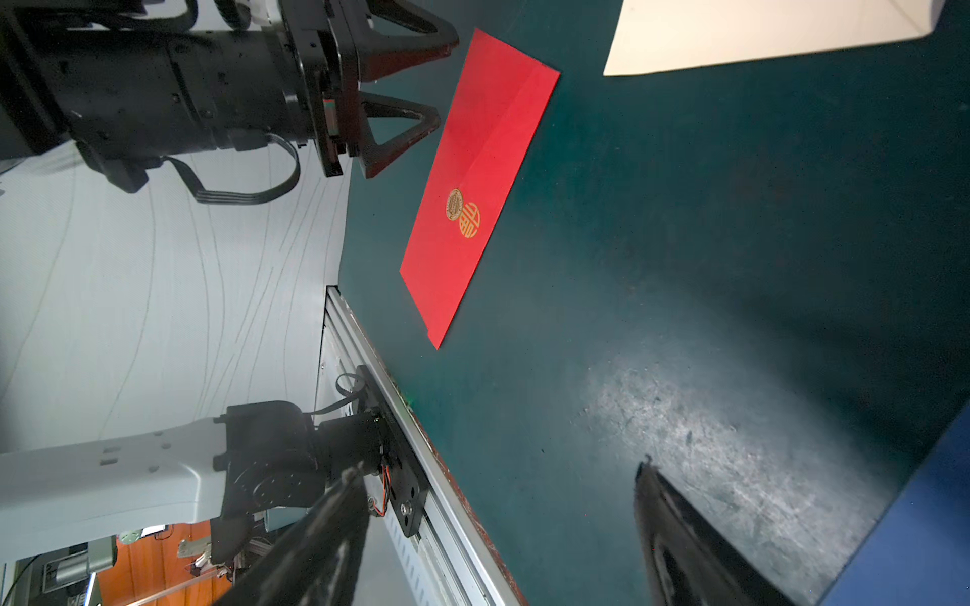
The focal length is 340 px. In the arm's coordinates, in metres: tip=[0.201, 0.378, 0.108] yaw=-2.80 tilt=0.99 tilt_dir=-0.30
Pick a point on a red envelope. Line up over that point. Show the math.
Red envelope: at (488, 157)
Spot straight below the gripper: (657, 427)
Gap right in the image ~ -0.115 m
Gap up in the image ~ 0.157 m
Image right, in the arm's axes = (cos(yaw), sin(yaw)) = (cos(-2.80), sin(-2.80)) = (-0.942, -0.335)
Image up, in the arm's axes = (-sin(yaw), cos(yaw)) = (0.335, -0.942)
Move = gap right * image right + gap up * image up = -0.115 * (-0.942, -0.335) + 0.157 * (0.335, -0.942) = (0.161, -0.109) m
Target = tip + move = (0.201, 0.378) + (0.161, -0.109) = (0.362, 0.269) m
Length of the move = sqrt(0.161**2 + (-0.109)**2) = 0.194 m
Lined up already (within 0.02 m)? 0.194 >= 0.02, so no
